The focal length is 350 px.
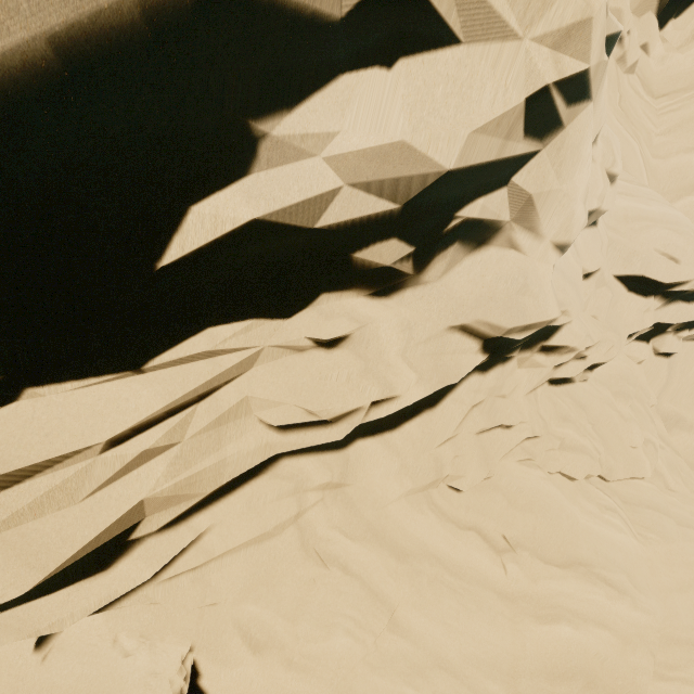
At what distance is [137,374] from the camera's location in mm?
4199

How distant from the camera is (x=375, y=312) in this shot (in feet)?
18.3

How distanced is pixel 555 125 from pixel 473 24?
203 cm

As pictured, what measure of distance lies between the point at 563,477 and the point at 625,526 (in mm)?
2442

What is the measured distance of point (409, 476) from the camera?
880 cm

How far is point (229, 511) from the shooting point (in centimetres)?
650

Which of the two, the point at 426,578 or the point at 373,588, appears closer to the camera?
the point at 373,588

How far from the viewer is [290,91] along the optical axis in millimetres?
3068

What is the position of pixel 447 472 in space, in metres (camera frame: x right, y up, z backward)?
(2.71, -3.38, -9.38)

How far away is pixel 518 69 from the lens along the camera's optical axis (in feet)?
12.0

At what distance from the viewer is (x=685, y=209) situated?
12.5m

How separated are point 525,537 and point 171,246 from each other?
11641mm

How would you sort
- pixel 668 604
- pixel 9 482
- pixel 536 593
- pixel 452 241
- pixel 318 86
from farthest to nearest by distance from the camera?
1. pixel 668 604
2. pixel 536 593
3. pixel 452 241
4. pixel 9 482
5. pixel 318 86

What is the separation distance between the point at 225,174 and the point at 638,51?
17.4 m

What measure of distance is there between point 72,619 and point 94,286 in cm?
545

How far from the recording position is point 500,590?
9.85 m

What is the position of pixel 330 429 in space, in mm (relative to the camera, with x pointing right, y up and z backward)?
(-297, -1466, -6133)

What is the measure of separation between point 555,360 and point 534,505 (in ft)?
14.5

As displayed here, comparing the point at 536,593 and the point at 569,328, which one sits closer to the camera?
the point at 569,328

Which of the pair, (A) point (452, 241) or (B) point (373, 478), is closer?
(A) point (452, 241)

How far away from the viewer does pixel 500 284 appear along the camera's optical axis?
581 centimetres

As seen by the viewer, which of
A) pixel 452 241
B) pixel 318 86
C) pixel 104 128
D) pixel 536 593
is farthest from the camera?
pixel 536 593

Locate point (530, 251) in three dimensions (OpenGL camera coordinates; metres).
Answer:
(3.09, 1.61, -5.82)
